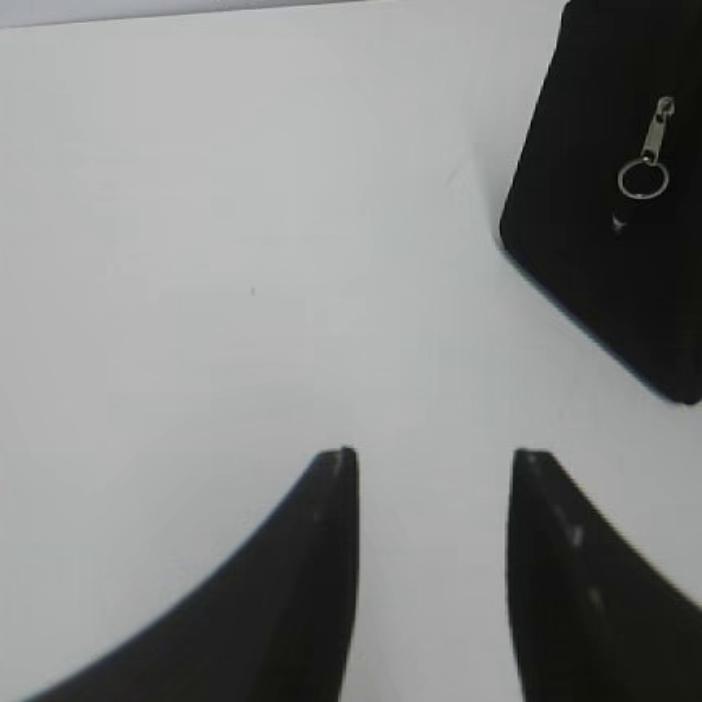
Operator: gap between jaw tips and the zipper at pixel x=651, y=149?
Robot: about 30.7 centimetres
